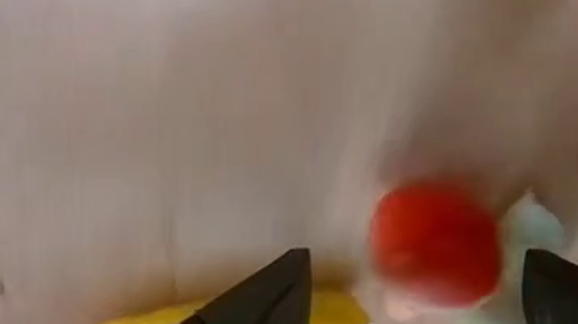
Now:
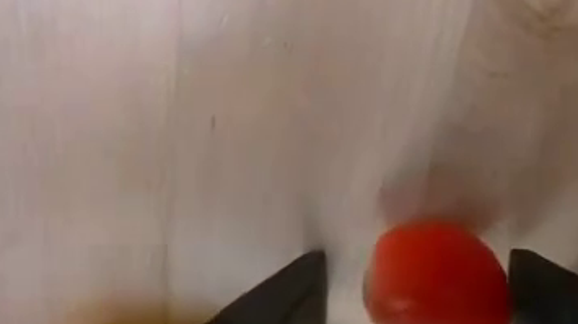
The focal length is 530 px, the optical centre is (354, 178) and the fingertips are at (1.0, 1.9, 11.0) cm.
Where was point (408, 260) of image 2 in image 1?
[404, 221]
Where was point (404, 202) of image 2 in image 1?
[395, 167]
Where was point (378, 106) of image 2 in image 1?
[363, 78]
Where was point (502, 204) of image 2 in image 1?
[486, 164]
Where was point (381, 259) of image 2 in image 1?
[380, 222]
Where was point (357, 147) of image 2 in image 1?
[346, 117]
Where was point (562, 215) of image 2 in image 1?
[544, 175]
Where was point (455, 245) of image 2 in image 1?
[447, 204]
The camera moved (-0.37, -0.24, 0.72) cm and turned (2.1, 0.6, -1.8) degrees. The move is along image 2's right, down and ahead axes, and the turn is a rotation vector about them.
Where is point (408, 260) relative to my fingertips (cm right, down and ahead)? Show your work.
Match in image 1: (404, 221)
Lens distortion: small
Without the rotation = (404, 221) rotated by (-2.1, -0.6, 1.8) degrees = (397, 242)
Disparity in y = 242 - 260 = -18 px
Pixels from centre = 242 - 178 = 64 px
Depth = (focal length * move down - pixels from centre * move ahead) / disparity = (530 * (-0.24) - 64 * 0.72) / (-18) = (-127.2 - 46.08) / (-18) = -173.28 / (-18) = 9.6 cm
Right of the camera = (x - centre x) * depth / focal length = (408 - 354) * 9.6 / 530 = 1.0 cm
Down from the camera = (y - centre y) * depth / focal length = (260 - 178) * 9.6 / 530 = 1.5 cm
From the fingertips = (right, down, depth) - fingertips = (1.0, 1.5, 9.6) - (1.0, 1.9, 11.0) = (0.0, -0.4, -1.4) cm
Between the fingers? yes
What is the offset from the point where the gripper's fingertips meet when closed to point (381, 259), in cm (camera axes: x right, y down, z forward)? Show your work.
Match in image 1: (380, 222)
Lens distortion: small
Without the rotation = (380, 222) rotated by (-2.1, -0.6, 1.8) degrees = (373, 242)
Disparity in y = 242 - 259 = -17 px
Pixels from centre = 242 - 178 = 64 px
Depth = (focal length * move down - pixels from centre * move ahead) / disparity = (530 * (-0.24) - 64 * 0.72) / (-17) = (-127.2 - 46.08) / (-17) = -173.28 / (-17) = 10.2 cm
Right of the camera = (x - centre x) * depth / focal length = (381 - 354) * 10.2 / 530 = 0.5 cm
Down from the camera = (y - centre y) * depth / focal length = (259 - 178) * 10.2 / 530 = 1.6 cm
From the fingertips = (right, down, depth) - fingertips = (0.5, 1.6, 10.2) - (1.0, 1.9, 11.0) = (-0.5, -0.3, -0.8) cm
Between the fingers? yes
